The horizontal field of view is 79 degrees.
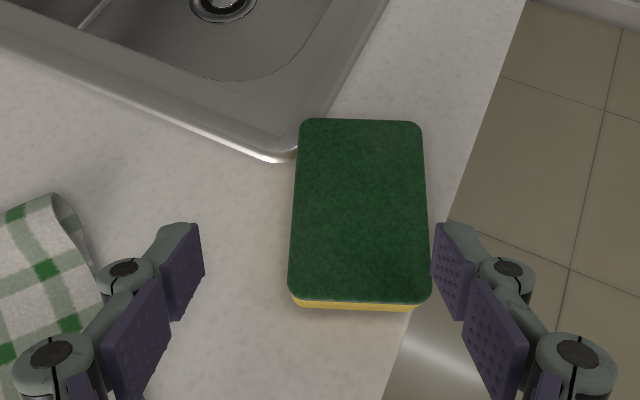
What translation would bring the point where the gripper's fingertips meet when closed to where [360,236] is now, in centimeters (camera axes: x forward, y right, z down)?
(4.2, 2.0, -0.5)

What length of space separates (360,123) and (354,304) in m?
0.092

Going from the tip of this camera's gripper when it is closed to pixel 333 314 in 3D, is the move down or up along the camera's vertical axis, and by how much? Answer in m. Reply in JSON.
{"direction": "down", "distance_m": 0.036}

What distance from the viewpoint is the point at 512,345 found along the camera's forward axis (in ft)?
0.291

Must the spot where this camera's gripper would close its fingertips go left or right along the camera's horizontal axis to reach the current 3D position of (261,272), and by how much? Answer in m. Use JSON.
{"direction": "left", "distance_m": 0.030}

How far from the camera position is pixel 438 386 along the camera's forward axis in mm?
1004

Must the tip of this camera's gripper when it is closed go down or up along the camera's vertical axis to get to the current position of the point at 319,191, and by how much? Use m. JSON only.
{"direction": "up", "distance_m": 0.026}

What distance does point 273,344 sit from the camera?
0.632ft

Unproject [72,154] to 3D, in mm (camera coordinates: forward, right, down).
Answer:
(237, -150, -28)

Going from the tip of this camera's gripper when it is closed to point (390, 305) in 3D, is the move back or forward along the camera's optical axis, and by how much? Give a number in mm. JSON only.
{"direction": "forward", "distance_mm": 40}

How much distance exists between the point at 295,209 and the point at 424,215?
0.061 metres

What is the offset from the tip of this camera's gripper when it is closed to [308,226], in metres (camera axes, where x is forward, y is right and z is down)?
(0.045, -0.004, -0.009)

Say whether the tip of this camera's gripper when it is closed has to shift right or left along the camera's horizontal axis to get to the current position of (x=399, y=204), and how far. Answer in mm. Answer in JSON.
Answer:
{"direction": "right", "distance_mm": 39}

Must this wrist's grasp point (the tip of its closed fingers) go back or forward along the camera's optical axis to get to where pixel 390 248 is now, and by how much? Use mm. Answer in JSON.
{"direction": "forward", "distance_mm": 40}

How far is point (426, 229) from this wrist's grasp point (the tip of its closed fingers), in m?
0.067

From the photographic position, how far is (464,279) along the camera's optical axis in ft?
0.390

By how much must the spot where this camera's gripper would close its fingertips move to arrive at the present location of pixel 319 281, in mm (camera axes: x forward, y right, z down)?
(34, 1, 14)

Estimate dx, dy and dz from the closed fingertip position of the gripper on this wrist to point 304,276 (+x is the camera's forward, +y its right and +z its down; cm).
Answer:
(3.5, -0.6, 1.2)

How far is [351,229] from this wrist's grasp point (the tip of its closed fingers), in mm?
47

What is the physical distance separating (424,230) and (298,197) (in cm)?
6.1
